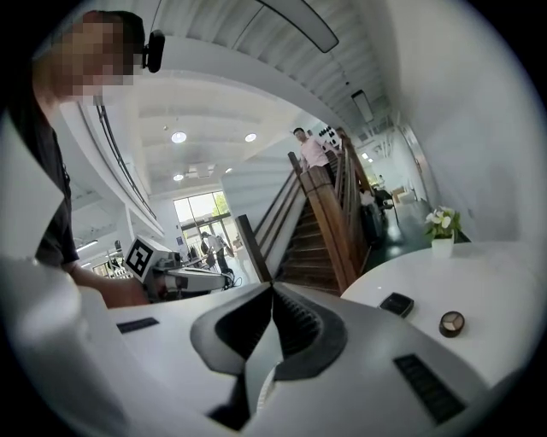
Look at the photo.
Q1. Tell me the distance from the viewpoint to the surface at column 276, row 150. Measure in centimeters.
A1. Approximately 315 cm.

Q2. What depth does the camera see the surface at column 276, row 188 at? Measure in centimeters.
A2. Approximately 273 cm.

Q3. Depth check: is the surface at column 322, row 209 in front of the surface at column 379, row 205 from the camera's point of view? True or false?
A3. True.

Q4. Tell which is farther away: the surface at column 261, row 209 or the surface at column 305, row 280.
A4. The surface at column 261, row 209.

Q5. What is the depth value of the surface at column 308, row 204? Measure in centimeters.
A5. Approximately 296 cm.

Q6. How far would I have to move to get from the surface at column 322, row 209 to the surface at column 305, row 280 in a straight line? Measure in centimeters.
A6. Approximately 123 cm.

